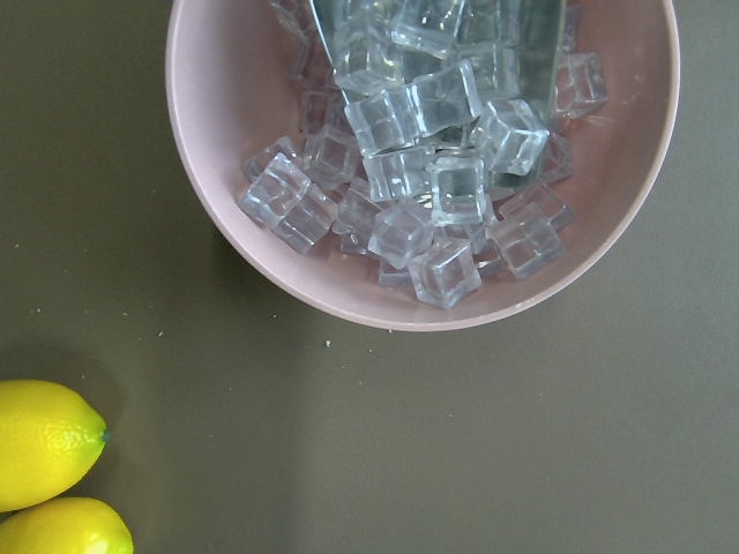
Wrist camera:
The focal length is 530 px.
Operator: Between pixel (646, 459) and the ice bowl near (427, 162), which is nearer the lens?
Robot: The ice bowl near (427, 162).
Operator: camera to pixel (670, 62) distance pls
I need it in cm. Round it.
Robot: 21 centimetres.
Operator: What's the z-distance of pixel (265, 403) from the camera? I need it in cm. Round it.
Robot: 32 centimetres.
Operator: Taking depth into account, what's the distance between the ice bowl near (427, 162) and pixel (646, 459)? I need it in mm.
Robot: 236 millimetres.
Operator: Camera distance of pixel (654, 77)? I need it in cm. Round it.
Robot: 22 centimetres.
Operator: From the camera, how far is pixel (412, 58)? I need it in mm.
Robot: 217 millimetres.
